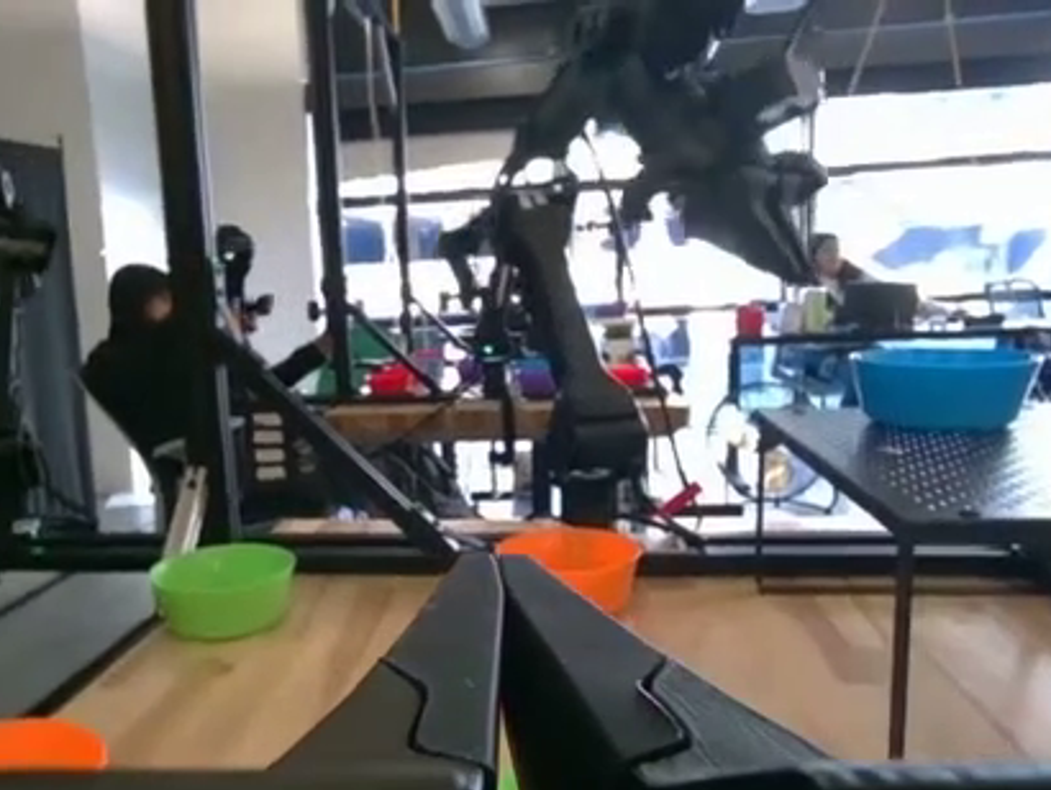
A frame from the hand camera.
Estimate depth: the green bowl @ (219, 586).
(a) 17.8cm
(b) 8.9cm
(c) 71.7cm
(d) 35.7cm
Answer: (c)
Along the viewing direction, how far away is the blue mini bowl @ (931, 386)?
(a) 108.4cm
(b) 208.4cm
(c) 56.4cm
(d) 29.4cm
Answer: (c)
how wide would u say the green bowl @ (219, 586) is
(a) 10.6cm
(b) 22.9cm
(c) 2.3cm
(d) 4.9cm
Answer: (a)
